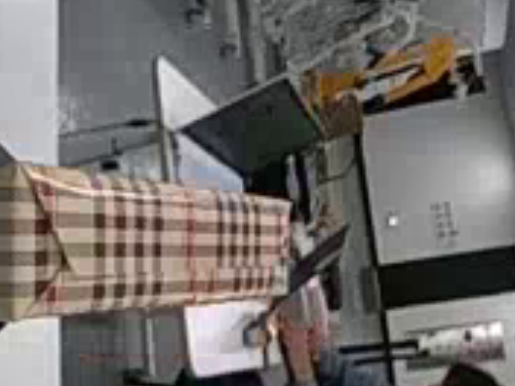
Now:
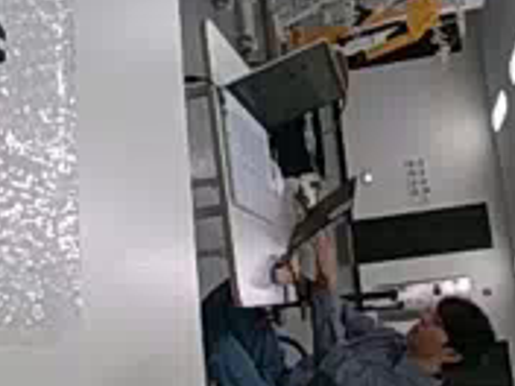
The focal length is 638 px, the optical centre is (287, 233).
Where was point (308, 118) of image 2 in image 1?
[291, 163]
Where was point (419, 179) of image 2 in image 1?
[445, 222]
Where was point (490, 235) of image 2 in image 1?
out of view
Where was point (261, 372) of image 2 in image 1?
out of view
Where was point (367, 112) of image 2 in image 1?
[387, 155]
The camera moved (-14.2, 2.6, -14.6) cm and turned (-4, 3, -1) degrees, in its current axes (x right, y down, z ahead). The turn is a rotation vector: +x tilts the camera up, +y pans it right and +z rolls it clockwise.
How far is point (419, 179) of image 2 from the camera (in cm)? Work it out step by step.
Same point in image 1: (445, 222)
Lens distortion: small
With the camera's turn undone = (445, 222) rotated by (4, -3, 1) degrees = (411, 180)
Disparity in x = 411 - 419 = -8 px, too small to triangulate
Depth ~ 865.1 cm
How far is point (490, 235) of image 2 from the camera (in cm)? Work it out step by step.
Same point in image 1: out of view, so can't triangulate
Depth ~ 862.0 cm
